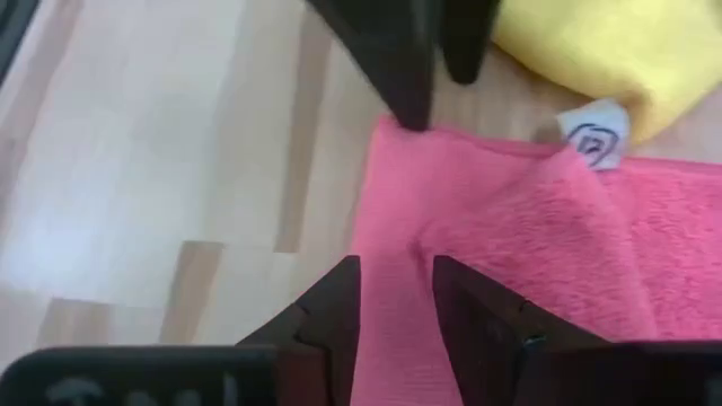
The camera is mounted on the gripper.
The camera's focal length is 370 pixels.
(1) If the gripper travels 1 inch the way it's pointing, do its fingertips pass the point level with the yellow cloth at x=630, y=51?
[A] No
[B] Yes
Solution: [A] No
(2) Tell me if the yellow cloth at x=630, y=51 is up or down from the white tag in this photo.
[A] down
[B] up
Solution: [B] up
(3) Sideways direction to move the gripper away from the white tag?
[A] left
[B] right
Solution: [A] left
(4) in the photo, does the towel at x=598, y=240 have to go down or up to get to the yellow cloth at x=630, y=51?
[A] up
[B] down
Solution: [A] up
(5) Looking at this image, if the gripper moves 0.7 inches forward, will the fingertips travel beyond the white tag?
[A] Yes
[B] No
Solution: [B] No
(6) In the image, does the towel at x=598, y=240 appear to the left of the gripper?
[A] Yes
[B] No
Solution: [B] No
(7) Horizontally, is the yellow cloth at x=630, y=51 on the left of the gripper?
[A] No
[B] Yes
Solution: [A] No
